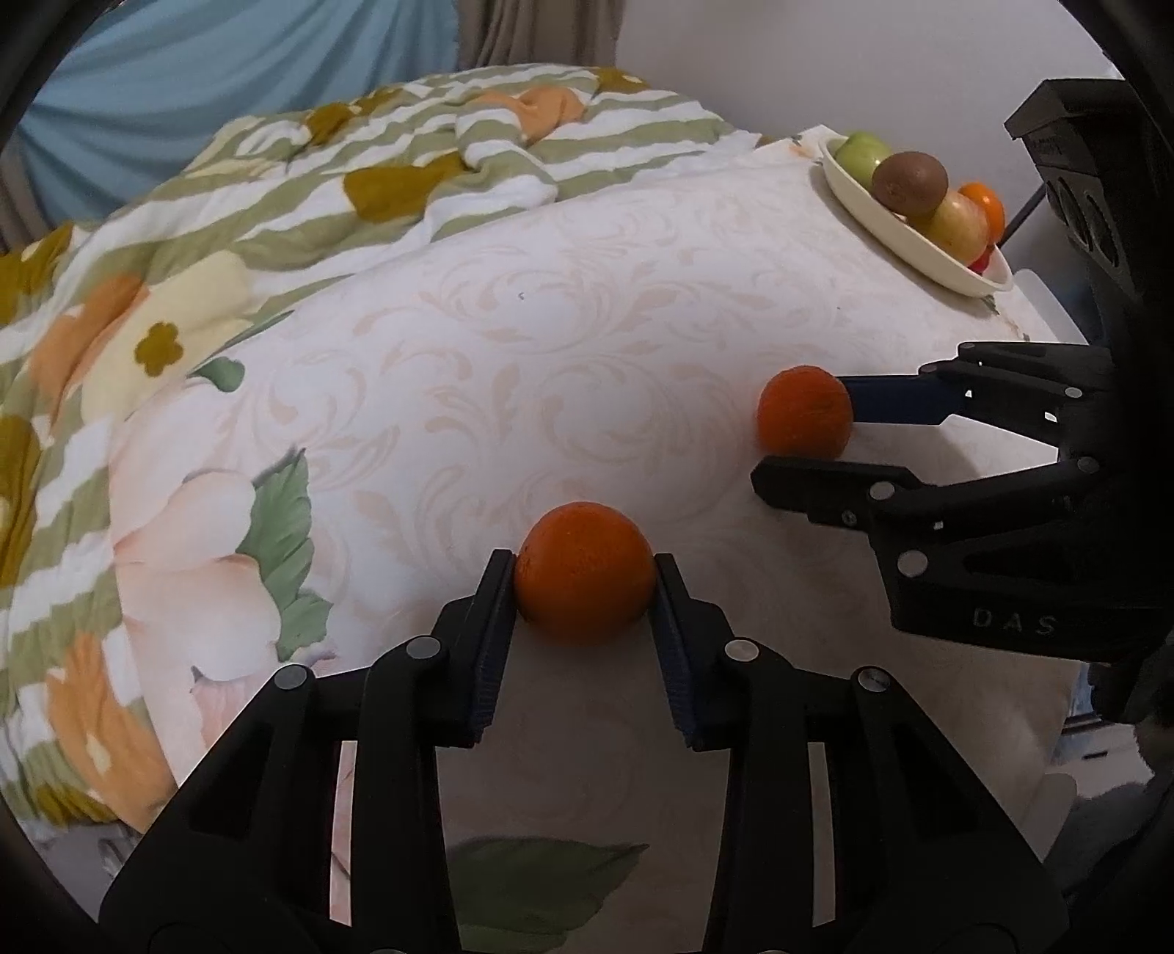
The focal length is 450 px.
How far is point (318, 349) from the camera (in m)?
0.158
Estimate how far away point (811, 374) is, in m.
0.138
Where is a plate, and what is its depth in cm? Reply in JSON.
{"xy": [907, 243], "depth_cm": 21.8}
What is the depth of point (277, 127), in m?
0.579
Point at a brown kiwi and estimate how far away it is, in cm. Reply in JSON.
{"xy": [910, 183], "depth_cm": 18.6}
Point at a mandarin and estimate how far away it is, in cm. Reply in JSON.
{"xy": [585, 574], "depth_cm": 9.6}
